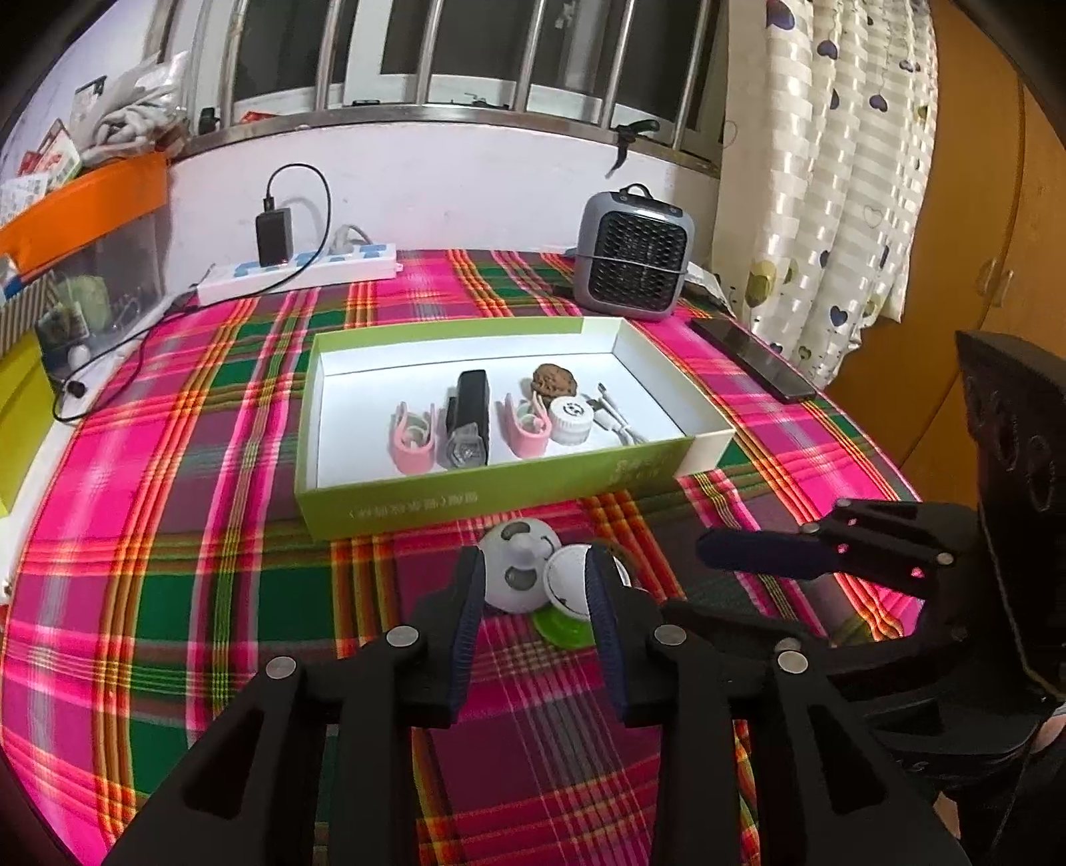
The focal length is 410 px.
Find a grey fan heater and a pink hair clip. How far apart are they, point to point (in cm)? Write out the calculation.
Grey fan heater: pixel (634, 242), depth ≈ 36.5 cm
Pink hair clip: pixel (412, 443), depth ≈ 21.1 cm
Offset across the image ≈ 26.5 cm
Depth offset = 36.5 - 21.1 = 15.4 cm
Straight-line distance = √(offset across the image² + depth offset²) = √(26.5² + 15.4²) = 30.6 cm
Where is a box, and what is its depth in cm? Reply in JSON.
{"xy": [360, 371], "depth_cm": 27.5}
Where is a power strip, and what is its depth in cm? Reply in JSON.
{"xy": [375, 260], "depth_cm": 40.8}
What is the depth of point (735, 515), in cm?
22.9
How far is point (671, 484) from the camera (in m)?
0.239
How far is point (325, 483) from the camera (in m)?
0.197
